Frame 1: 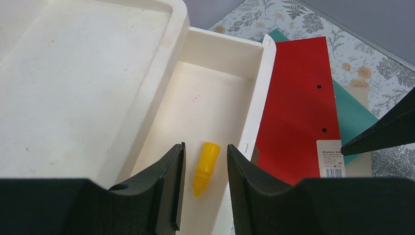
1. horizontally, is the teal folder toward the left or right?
right
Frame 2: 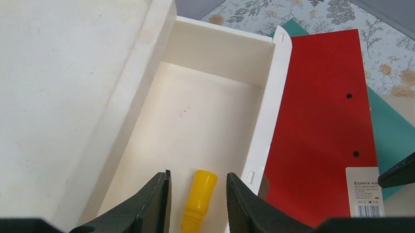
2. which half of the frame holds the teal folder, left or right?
right
